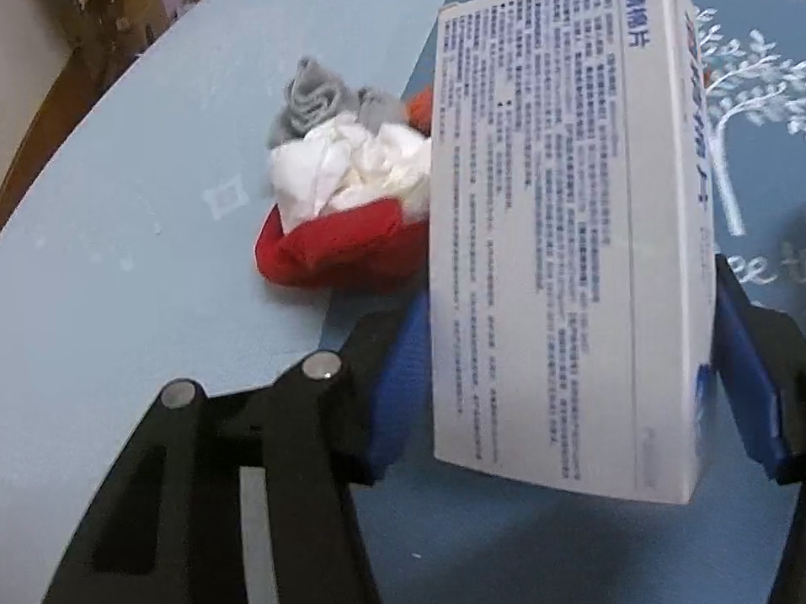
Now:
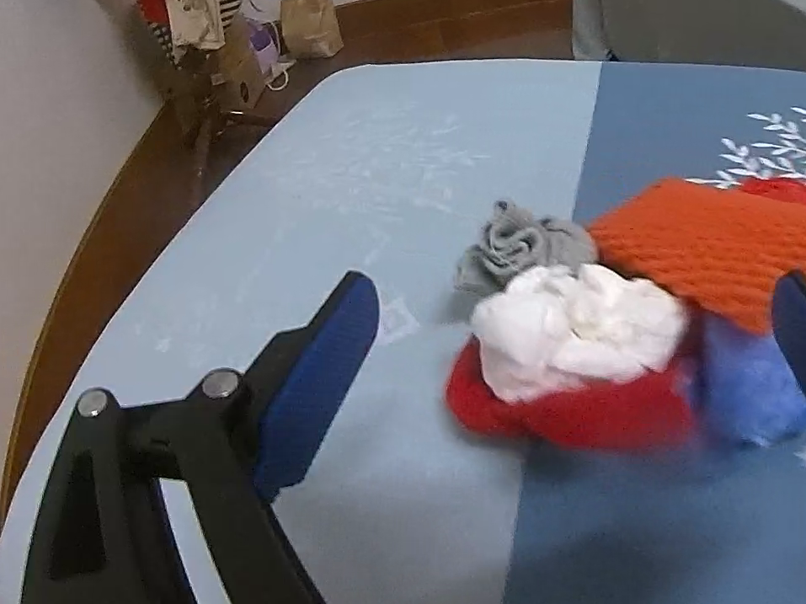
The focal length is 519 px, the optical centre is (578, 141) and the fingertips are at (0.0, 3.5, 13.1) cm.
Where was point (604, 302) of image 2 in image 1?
[396, 155]
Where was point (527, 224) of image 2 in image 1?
[329, 81]
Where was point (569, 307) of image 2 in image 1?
[354, 153]
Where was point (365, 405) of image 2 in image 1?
[193, 273]
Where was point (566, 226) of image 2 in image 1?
[381, 95]
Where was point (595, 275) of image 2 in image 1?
[395, 134]
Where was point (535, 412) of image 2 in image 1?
[296, 237]
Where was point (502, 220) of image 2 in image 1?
[302, 76]
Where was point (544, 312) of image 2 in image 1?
[324, 151]
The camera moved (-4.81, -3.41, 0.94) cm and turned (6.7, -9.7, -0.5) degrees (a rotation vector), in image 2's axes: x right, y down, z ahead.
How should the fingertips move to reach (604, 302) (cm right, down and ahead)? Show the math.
In image 1: (396, 155)
Lens distortion: too large to triangulate
Estimated depth ≈ 19.2 cm
Right of the camera ≈ 1.0 cm
Down from the camera ≈ 6.2 cm
Offset = (right, down, depth) - fingertips = (1.0, 6.2, 19.2) - (0.0, 3.5, 13.1) = (1.0, 2.7, 6.1) cm
If I closed now, would that point be between the fingertips? no
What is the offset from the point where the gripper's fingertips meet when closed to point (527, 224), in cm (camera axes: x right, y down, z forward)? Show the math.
In image 1: (329, 81)
Lens distortion: too large to triangulate
Estimated depth ≈ 20.1 cm
Right of the camera = (x - centre x) × depth / focal length = (527 - 578) × 20.1 / 519 = -2.0 cm
Down from the camera = (y - centre y) × depth / focal length = (224 - 141) × 20.1 / 519 = 3.2 cm
Offset = (right, down, depth) - fingertips = (-2.0, 3.2, 20.1) - (0.0, 3.5, 13.1) = (-2.0, -0.3, 7.0) cm
If I closed now, would that point be between the fingertips? no
